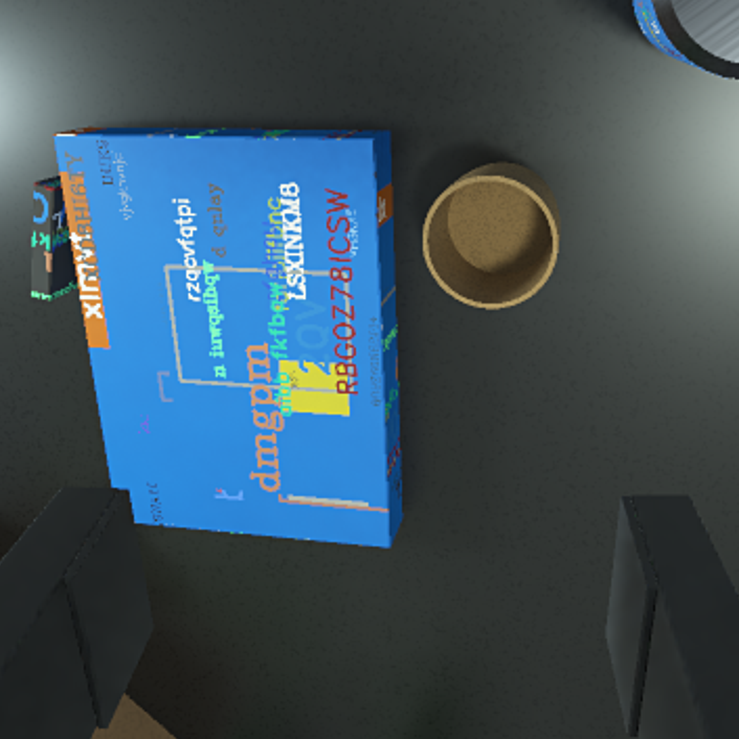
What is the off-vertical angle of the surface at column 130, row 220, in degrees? 90°
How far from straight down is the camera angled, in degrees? 28°
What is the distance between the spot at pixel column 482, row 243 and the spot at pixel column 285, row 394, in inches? 4 in
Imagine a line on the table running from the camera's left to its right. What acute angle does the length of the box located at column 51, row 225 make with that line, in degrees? 80°
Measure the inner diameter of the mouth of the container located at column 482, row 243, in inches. 2 in
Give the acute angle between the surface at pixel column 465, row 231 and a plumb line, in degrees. 90°
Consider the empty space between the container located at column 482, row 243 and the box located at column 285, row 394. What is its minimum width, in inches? 1 in
